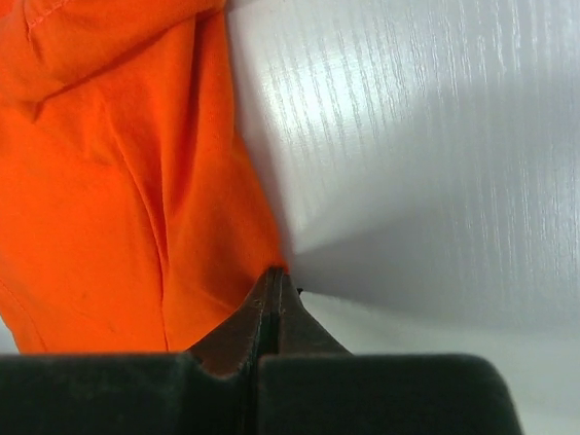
depth from camera for point (81, 108)
(in centimeters) 14.6 centimeters
Tell me the distance from the viewpoint to point (349, 329). (in centimeters) 14.9 centimeters
From this vantage point, how far off is point (315, 140)? (in centimeters) 12.5 centimeters
From the camera's point of view, is point (536, 36) or point (359, 219) farther away? point (359, 219)
Give me the depth of point (208, 241). (in centimeters) 13.8 centimeters
Checking: how far is point (249, 100) from my camera right now? (in centimeters) 13.0 centimeters
